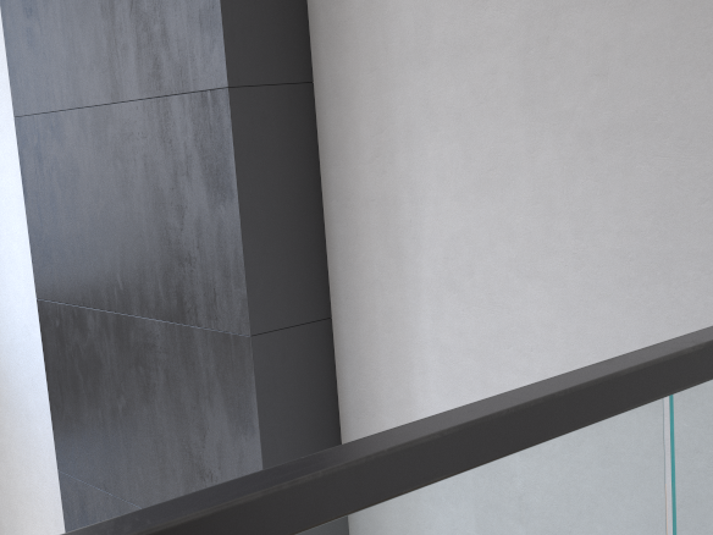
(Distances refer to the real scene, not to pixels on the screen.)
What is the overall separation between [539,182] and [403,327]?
2.20 ft

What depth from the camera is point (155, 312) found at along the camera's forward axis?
11.9 feet

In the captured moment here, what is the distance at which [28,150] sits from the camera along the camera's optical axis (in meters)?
4.19

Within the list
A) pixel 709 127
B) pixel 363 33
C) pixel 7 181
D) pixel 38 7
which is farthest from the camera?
pixel 7 181

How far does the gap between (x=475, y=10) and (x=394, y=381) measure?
110cm

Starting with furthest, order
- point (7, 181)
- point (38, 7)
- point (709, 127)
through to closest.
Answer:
point (7, 181), point (38, 7), point (709, 127)

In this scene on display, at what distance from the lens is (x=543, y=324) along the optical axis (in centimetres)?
280

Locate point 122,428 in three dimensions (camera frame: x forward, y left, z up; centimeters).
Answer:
(394, 87, -59)

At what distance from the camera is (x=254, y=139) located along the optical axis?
320cm

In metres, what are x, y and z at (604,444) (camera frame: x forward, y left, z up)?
(1.28, -0.29, -0.21)

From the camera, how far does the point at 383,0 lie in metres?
3.06

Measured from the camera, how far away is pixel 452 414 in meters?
1.12

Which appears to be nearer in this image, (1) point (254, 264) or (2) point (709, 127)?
(2) point (709, 127)

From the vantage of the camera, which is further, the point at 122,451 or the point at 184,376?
the point at 122,451

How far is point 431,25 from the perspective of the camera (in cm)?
294

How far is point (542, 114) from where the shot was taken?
8.88 ft

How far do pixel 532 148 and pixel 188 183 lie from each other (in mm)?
1140

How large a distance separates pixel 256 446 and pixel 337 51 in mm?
1212

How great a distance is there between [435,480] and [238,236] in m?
2.20

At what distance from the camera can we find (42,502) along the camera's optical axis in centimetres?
543

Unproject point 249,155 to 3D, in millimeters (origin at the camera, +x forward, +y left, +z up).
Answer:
(3191, 316, 329)

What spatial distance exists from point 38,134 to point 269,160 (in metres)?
1.31

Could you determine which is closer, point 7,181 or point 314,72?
point 314,72
